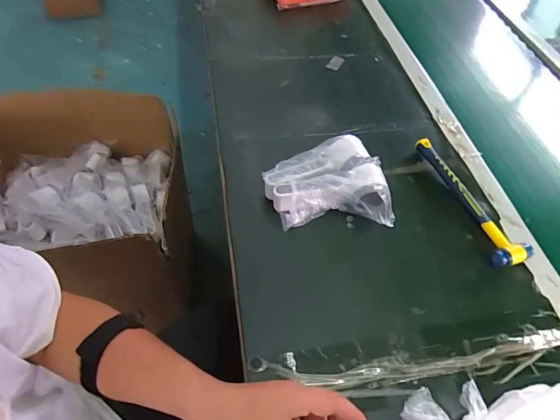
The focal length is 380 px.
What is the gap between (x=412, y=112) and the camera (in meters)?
0.737

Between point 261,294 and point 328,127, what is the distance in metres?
0.350

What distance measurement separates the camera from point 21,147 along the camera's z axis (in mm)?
1081

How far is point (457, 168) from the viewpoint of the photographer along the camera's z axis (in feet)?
2.097

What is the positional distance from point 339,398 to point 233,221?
0.316 meters

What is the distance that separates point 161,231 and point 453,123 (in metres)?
0.638

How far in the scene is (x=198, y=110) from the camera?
1.709 meters

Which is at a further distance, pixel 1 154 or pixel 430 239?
pixel 1 154

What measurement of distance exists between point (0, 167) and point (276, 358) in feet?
3.248

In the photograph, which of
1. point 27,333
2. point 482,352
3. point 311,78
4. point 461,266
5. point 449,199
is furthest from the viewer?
point 311,78

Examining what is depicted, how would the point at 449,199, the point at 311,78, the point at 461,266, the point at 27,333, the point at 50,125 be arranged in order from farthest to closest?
the point at 50,125, the point at 311,78, the point at 449,199, the point at 461,266, the point at 27,333

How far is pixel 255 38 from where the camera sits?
86.7 cm

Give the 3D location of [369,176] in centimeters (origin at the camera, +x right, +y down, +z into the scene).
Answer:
(12.9, -4.9, 55.6)

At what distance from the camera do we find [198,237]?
112.9 cm

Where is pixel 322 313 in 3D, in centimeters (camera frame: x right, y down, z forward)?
(5.5, 13.4, 50.0)

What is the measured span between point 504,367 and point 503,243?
17.0 centimetres

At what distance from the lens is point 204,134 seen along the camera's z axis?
5.699 feet

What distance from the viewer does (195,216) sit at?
4.017 ft

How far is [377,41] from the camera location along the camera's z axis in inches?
32.90

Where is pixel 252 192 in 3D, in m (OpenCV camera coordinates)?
(-0.045, -0.028, 0.615)

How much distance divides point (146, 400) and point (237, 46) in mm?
689

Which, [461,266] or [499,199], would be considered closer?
[461,266]

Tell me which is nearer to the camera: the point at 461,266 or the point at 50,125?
the point at 461,266
